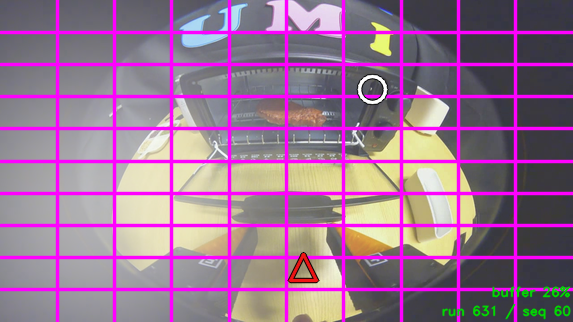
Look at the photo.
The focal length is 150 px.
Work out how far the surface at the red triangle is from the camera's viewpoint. 144 millimeters.
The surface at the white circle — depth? 148 millimeters.
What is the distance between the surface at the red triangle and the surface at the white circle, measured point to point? 283 millimeters.
